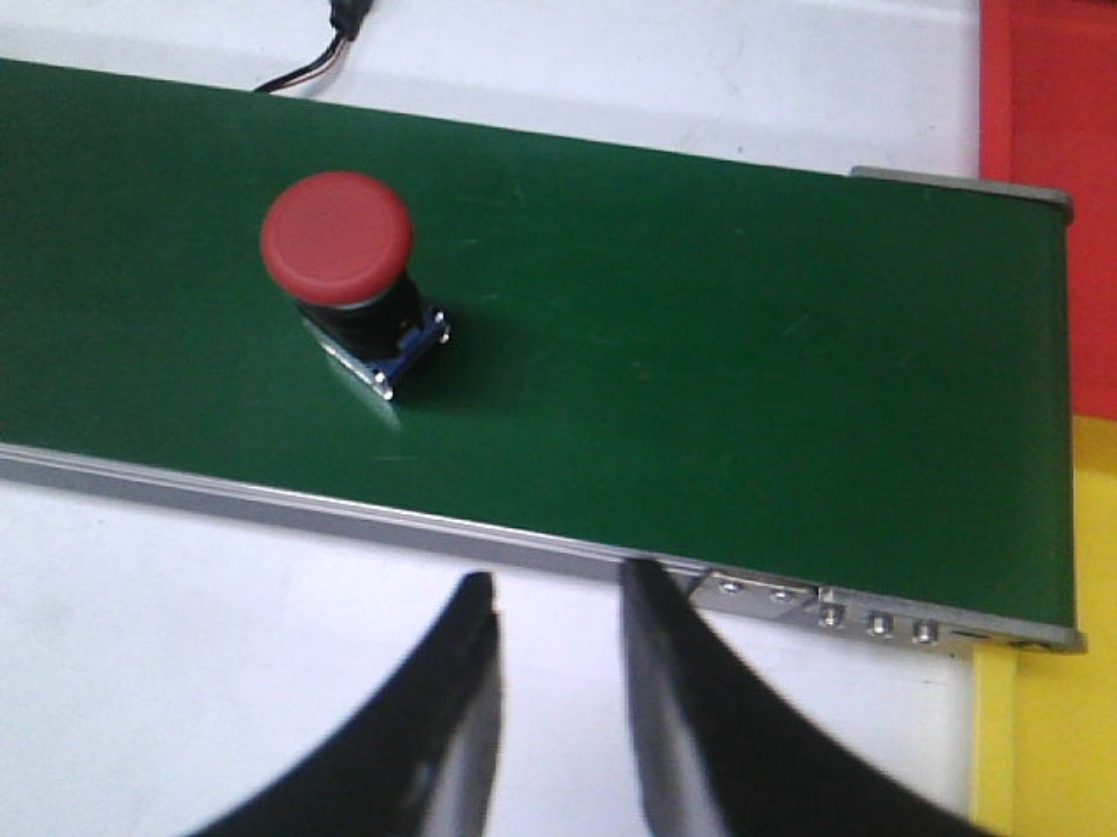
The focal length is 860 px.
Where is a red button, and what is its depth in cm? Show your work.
Position in the image: (335, 236)
Edge pixels: (260, 238), (411, 238)
Size in the image = 411 − 260 = 151 px
Physical size ≈ 3.5 cm
Depth = focal length × physical size / size in the image = 860 × 3.5 / 151 = 19.9 cm
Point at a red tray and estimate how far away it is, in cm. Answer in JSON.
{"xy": [1049, 51], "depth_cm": 41.0}
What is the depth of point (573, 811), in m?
0.301
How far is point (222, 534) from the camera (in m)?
0.336
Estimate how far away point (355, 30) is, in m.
0.419
